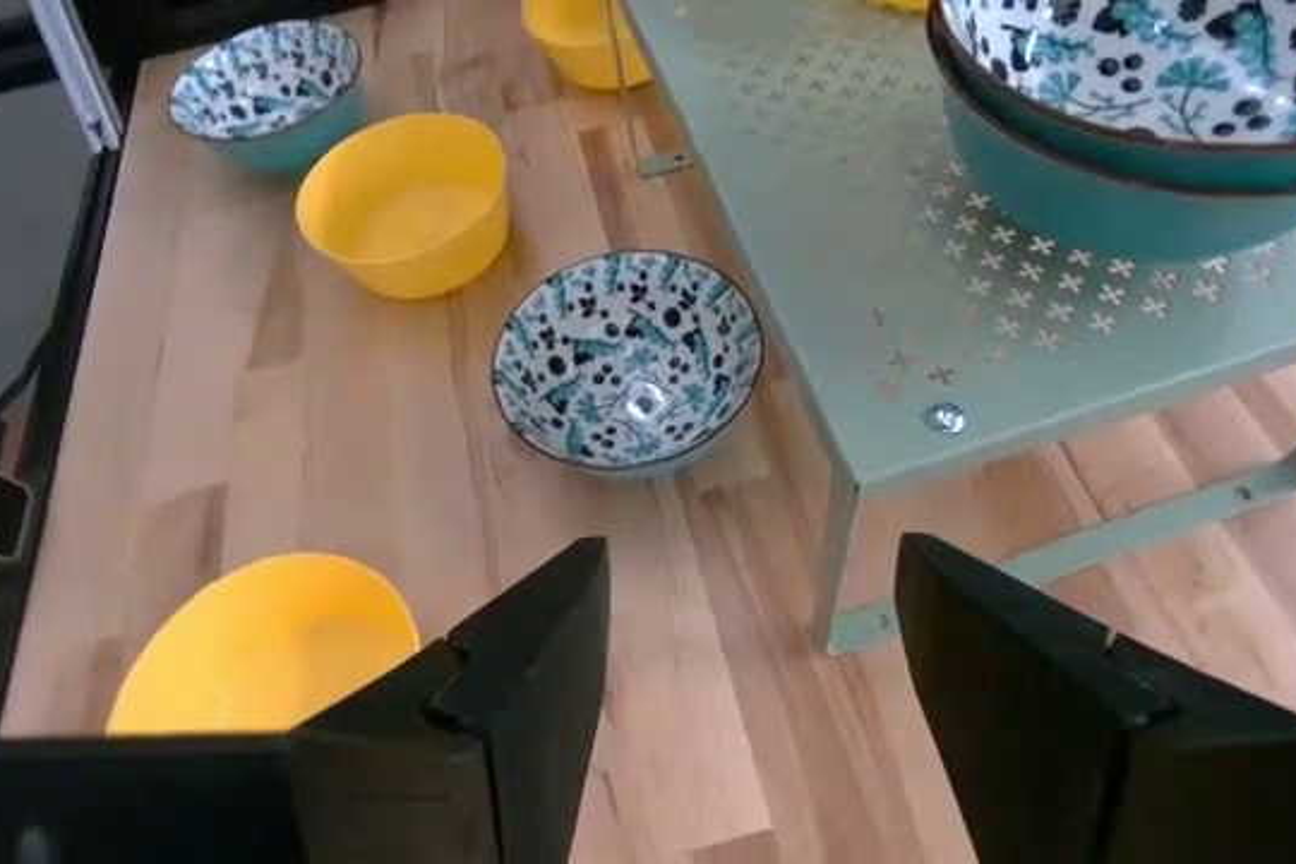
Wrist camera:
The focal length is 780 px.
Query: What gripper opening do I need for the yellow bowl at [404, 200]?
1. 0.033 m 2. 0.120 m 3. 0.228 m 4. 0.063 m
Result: 2. 0.120 m
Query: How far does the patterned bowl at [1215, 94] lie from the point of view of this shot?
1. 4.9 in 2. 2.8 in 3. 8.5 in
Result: 3. 8.5 in
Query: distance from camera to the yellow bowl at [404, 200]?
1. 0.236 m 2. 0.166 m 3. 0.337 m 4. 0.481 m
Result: 4. 0.481 m
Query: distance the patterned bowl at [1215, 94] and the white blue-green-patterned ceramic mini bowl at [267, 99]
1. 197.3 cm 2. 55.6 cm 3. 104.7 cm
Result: 2. 55.6 cm
